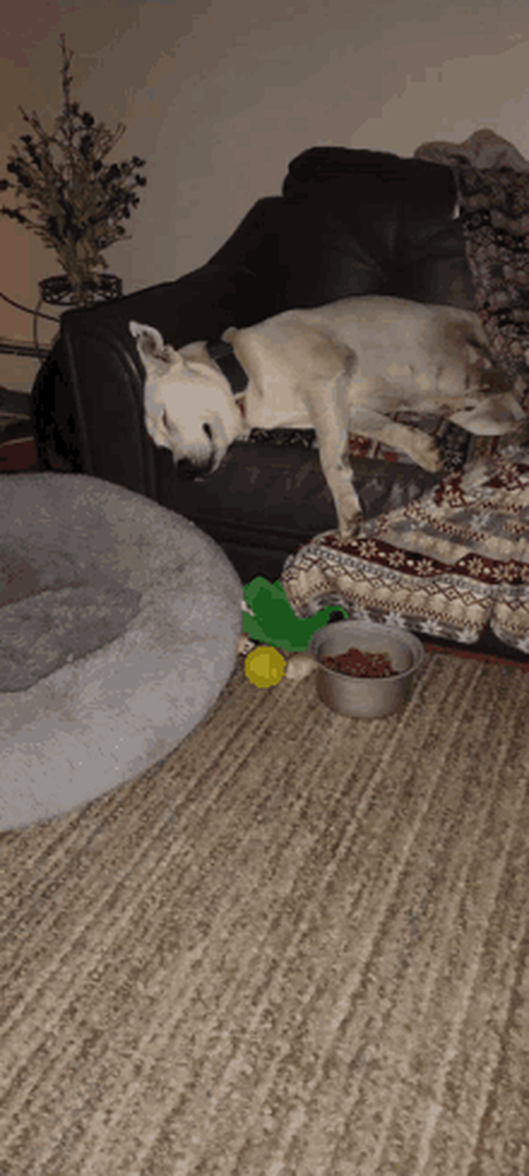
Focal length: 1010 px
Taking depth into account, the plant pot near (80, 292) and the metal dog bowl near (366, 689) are one hundred sixty-one centimetres apart.
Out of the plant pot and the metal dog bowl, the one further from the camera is the plant pot.
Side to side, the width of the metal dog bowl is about nineteen centimetres.
